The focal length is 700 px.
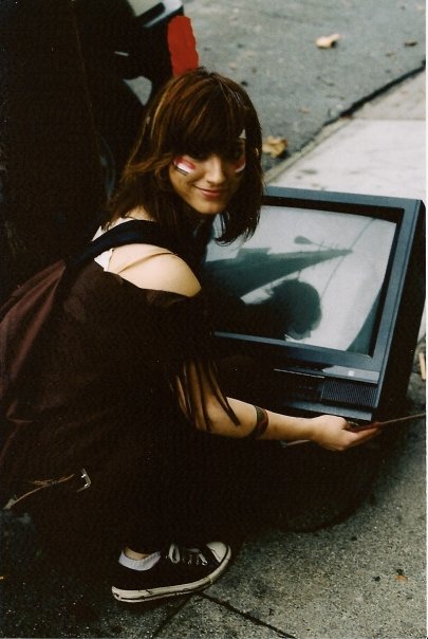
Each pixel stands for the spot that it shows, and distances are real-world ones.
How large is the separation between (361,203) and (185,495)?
1.03 meters

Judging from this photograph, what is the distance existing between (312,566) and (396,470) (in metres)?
0.46

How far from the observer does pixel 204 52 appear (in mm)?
5383

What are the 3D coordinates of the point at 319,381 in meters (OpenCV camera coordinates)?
(0.28, 0.17, 1.88)

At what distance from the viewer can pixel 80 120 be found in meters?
2.10

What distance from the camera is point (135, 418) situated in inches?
67.7

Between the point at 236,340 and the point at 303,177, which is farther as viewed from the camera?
the point at 303,177

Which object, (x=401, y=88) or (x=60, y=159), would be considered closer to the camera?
(x=60, y=159)

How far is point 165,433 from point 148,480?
0.43ft

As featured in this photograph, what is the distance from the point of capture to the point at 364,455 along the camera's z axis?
6.85 feet

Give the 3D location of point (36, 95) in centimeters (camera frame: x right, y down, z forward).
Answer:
(-50, -63, 198)

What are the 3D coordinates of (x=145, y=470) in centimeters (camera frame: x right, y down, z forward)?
(-17, 38, 177)

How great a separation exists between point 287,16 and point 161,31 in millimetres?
3045

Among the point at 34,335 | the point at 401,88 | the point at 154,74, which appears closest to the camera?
the point at 34,335

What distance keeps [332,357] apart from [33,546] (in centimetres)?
109

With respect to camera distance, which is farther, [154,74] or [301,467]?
[154,74]

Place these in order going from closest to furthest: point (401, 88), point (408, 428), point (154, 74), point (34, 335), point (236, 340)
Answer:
1. point (34, 335)
2. point (236, 340)
3. point (408, 428)
4. point (154, 74)
5. point (401, 88)

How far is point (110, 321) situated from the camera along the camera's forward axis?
5.17 ft

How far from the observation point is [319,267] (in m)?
2.15

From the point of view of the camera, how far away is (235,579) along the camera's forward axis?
6.64ft

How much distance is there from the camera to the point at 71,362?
166 cm

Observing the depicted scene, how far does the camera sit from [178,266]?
1.58 meters

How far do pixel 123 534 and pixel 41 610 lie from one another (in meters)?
0.35
